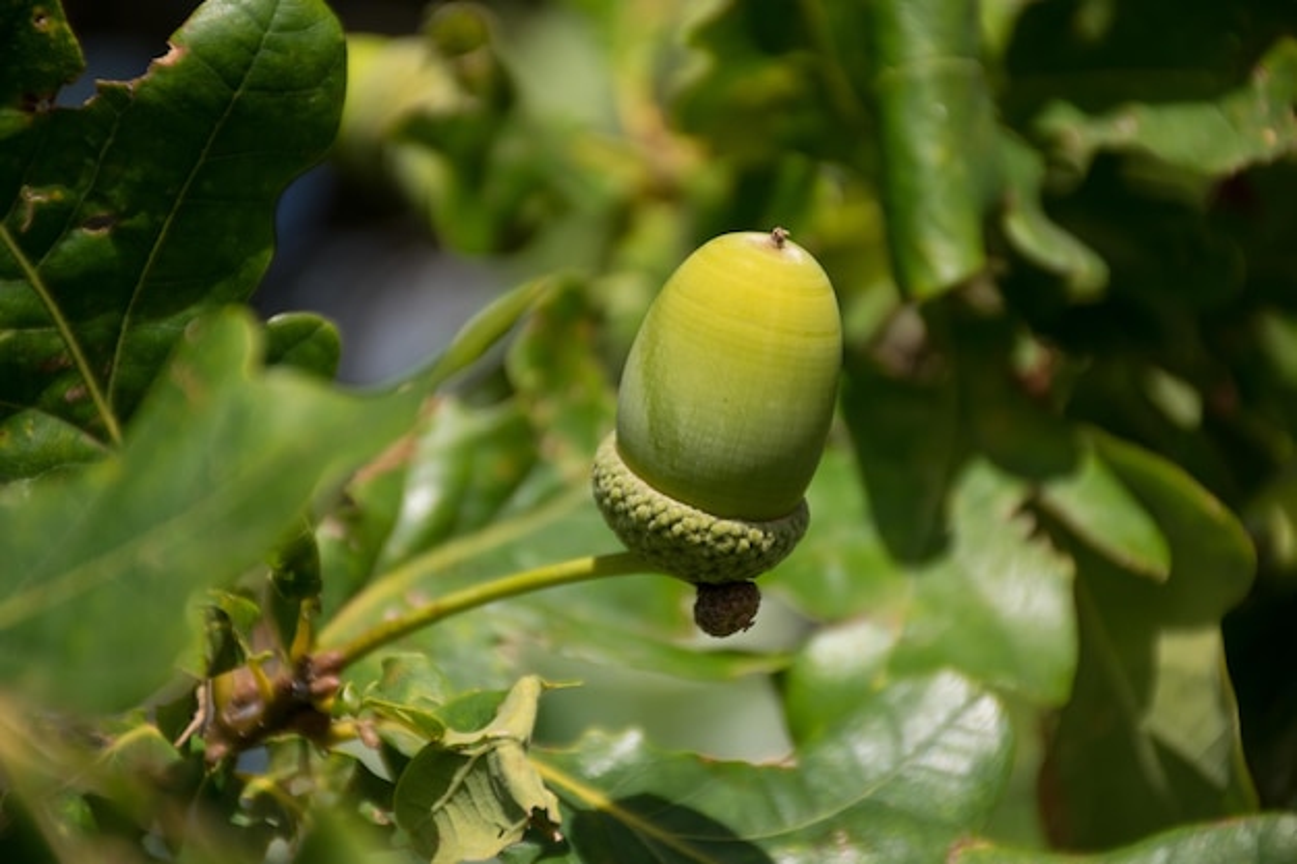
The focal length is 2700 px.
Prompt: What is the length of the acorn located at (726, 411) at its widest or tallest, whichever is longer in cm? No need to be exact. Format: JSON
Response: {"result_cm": 3}

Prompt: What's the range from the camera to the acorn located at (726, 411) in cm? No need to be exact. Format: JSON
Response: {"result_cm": 19}

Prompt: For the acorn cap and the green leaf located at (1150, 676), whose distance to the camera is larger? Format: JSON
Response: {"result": "green leaf"}

